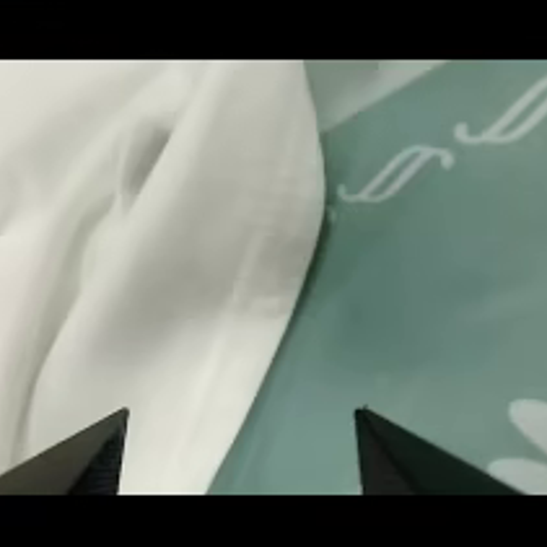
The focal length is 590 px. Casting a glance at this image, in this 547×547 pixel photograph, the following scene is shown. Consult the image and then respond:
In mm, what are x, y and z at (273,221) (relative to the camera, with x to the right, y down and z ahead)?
(0, -17, 193)

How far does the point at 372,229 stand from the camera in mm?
176

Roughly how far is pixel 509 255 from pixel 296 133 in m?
0.070

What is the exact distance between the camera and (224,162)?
7.59 inches

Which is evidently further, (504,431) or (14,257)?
(14,257)

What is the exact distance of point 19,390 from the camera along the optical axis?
0.896ft

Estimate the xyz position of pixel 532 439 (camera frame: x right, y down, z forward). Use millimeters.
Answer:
(71, 46, 166)

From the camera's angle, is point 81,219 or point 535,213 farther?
point 81,219

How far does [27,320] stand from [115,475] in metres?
0.110

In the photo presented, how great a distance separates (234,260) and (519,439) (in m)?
0.102

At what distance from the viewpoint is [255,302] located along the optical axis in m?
0.203

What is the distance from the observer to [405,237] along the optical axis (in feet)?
0.564

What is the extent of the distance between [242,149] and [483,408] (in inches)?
4.17

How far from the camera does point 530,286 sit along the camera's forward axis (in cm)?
15.9

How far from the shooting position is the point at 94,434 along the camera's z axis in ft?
0.543

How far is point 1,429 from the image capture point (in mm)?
285

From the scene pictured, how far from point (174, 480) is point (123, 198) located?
112 millimetres

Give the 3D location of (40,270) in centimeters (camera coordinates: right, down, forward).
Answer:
(-9.8, -0.1, 24.6)

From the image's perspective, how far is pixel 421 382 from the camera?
0.179 metres

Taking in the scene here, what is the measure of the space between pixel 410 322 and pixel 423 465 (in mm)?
44
